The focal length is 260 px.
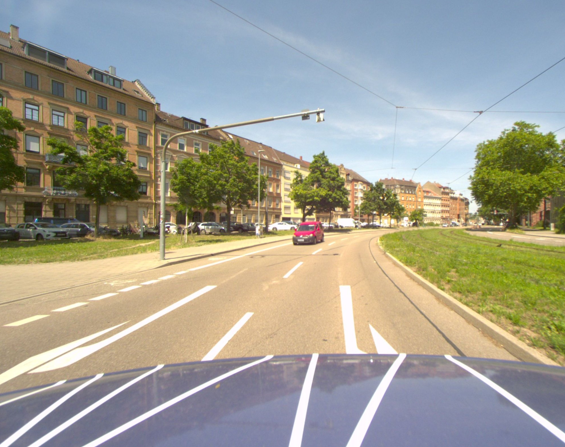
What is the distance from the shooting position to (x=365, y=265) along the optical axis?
31.1 feet

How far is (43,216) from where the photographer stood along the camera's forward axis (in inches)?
1259

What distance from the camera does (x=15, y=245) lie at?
18.7m

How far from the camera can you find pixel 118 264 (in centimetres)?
1147

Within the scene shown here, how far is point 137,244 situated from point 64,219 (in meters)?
15.9

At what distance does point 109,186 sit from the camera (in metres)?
21.2

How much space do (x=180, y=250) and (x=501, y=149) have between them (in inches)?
2139

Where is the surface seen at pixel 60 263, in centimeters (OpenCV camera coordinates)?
(-874, 162, 1168)

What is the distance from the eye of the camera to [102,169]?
1996cm

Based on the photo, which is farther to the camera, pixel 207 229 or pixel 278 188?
pixel 278 188

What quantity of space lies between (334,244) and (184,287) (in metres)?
13.2

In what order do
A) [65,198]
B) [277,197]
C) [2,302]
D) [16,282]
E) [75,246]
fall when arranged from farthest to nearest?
[277,197]
[65,198]
[75,246]
[16,282]
[2,302]

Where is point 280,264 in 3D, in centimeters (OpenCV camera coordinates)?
(2, 171, 1090)

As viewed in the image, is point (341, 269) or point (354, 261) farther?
point (354, 261)

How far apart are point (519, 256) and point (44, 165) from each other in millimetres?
42533

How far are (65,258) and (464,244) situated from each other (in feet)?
69.6

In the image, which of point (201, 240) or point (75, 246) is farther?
point (201, 240)

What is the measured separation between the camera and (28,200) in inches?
1222

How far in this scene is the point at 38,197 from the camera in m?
31.6

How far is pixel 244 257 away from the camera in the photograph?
13656 mm

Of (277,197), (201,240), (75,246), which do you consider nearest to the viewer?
(75,246)

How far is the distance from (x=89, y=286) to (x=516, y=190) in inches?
1800

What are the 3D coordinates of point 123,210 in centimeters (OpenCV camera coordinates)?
(-2058, -176, 3750)
